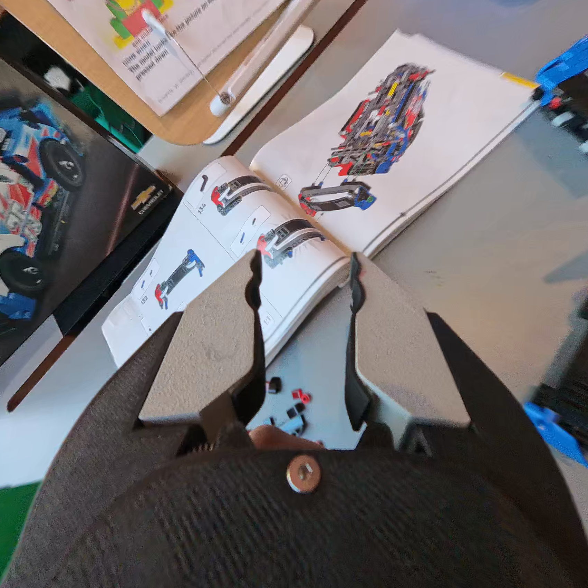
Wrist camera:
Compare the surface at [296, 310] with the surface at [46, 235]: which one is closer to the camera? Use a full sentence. The nearer to the camera, of the surface at [296, 310] and the surface at [46, 235], is the surface at [296, 310].
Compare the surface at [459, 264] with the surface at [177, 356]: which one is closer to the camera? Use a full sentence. The nearer to the camera, of the surface at [459, 264] and the surface at [177, 356], is the surface at [177, 356].
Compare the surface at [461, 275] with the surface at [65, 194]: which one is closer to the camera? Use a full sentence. The nearer to the camera, of the surface at [461, 275] and the surface at [65, 194], is the surface at [461, 275].
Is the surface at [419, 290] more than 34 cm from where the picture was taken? no
